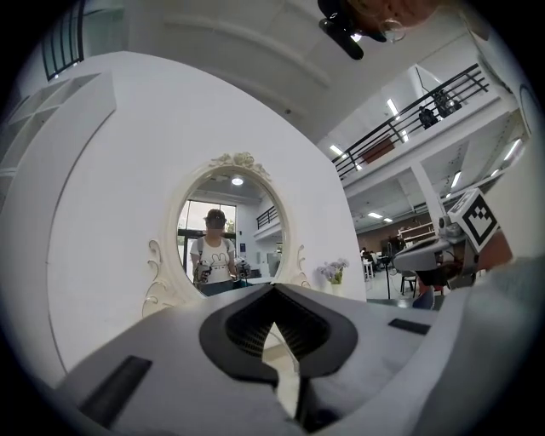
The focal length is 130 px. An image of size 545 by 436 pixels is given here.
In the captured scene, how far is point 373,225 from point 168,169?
7.034 metres

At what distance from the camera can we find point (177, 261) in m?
0.345

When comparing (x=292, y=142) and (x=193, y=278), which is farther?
(x=292, y=142)

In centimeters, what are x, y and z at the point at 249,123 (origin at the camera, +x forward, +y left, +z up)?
(79.1, 16.7, 67.7)

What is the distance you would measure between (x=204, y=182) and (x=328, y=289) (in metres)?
0.836

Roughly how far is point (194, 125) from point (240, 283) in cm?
81.9

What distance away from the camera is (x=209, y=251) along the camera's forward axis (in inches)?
17.76

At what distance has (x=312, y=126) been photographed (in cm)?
403.0

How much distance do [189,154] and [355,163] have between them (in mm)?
3787

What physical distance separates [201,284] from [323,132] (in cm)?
542.7

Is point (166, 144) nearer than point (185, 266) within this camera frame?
No

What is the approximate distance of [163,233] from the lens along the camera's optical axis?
0.341 m

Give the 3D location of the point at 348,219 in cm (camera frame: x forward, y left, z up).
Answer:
(106.9, -68.5, -1.6)

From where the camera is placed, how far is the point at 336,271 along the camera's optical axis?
0.550 metres

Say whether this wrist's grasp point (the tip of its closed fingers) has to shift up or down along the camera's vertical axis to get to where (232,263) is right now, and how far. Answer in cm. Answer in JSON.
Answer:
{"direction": "down", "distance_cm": 13.0}

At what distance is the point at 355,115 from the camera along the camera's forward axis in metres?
3.190

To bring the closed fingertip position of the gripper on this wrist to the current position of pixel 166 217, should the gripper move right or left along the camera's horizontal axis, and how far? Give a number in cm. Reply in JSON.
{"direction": "left", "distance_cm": 37.1}

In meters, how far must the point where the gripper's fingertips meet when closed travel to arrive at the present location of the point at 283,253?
0.492

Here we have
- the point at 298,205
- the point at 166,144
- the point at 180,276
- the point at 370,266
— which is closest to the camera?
the point at 180,276

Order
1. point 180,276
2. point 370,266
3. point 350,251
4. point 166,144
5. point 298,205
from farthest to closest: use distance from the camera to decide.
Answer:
point 370,266, point 350,251, point 298,205, point 166,144, point 180,276

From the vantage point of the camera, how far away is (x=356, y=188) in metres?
2.880

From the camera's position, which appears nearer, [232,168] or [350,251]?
[232,168]

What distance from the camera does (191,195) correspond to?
451mm

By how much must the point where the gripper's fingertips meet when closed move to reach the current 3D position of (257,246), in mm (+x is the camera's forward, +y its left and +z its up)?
(448, 77, -75)

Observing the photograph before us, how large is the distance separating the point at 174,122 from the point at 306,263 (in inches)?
40.32

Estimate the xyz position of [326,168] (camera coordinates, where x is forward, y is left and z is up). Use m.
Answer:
(1.188, -0.534, 0.496)

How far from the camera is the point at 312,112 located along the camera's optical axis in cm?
361.6
